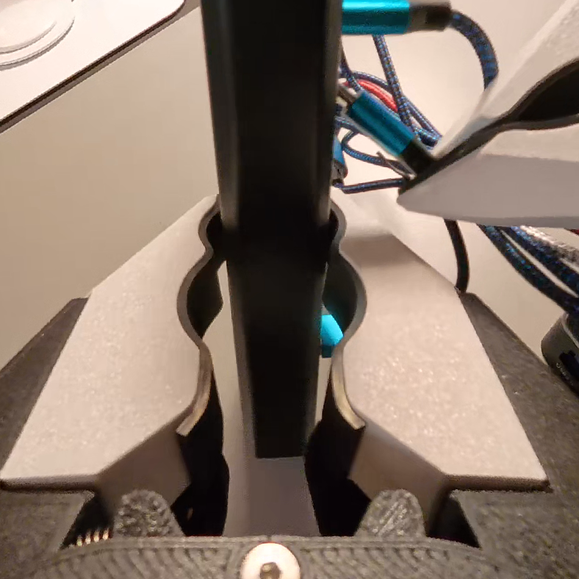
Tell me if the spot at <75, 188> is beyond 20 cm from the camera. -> Yes.
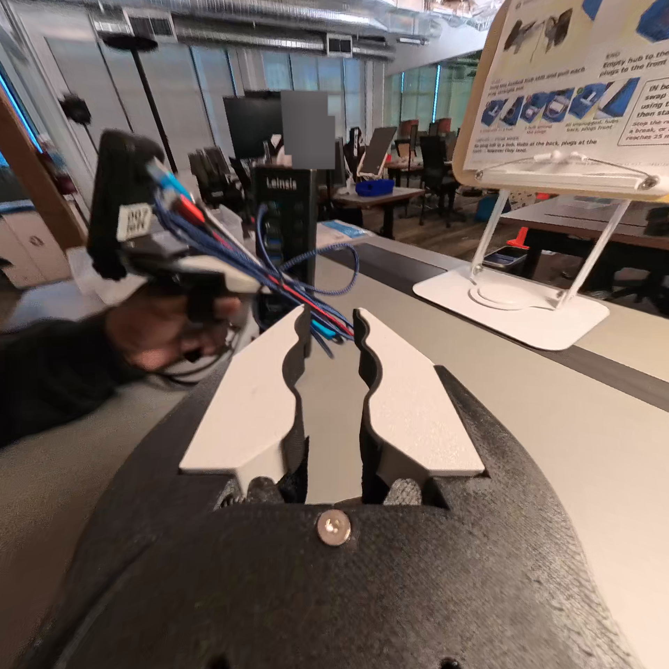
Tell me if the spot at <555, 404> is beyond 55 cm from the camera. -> No.
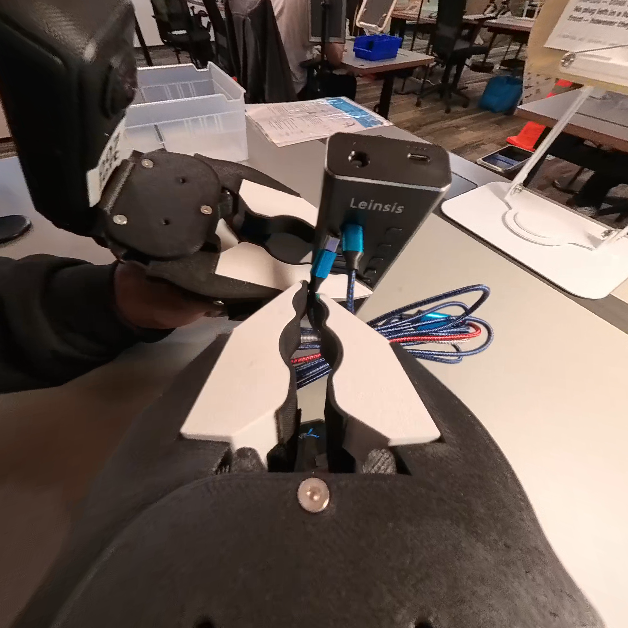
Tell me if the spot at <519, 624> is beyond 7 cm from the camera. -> No.
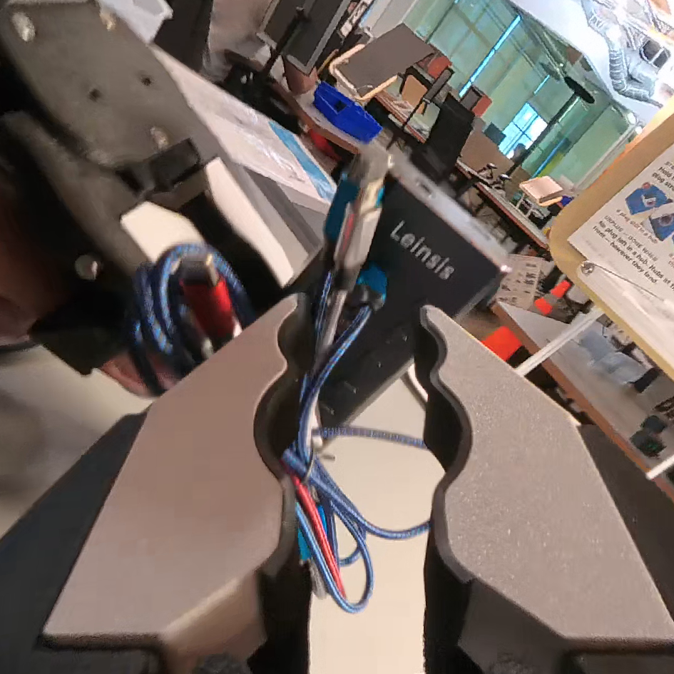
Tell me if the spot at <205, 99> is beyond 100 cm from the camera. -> No.
